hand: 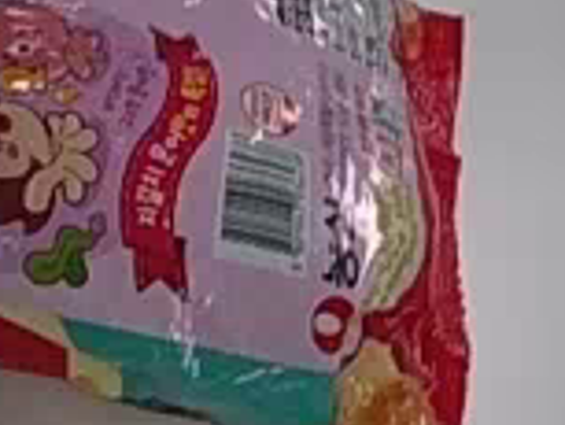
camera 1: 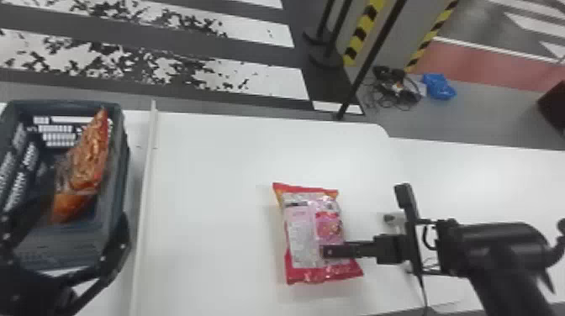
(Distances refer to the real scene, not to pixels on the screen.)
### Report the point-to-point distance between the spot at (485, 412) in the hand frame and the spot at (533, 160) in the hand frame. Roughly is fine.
My estimate is 0.12 meters.

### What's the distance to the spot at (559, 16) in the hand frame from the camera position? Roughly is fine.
About 0.42 meters from the camera.

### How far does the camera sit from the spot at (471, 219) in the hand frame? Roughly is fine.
The camera is 0.31 meters from the spot at (471, 219) in the hand frame.

